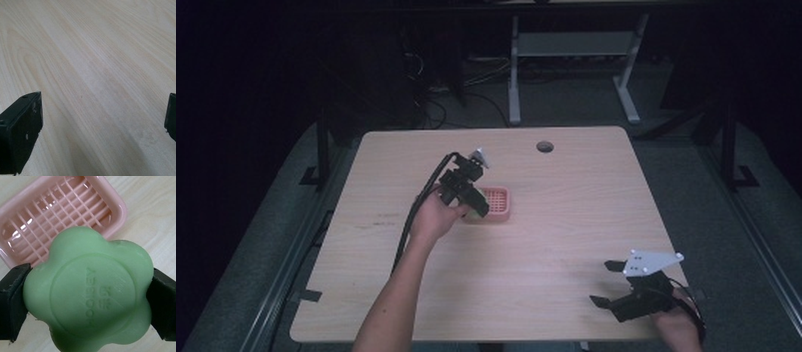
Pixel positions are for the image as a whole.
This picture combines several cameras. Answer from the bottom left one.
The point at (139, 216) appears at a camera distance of 189 mm.
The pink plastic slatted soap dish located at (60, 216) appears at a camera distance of 168 mm.
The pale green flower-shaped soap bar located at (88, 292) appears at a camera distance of 70 mm.
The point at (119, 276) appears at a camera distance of 71 mm.
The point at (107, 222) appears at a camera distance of 174 mm.
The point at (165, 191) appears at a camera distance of 194 mm.
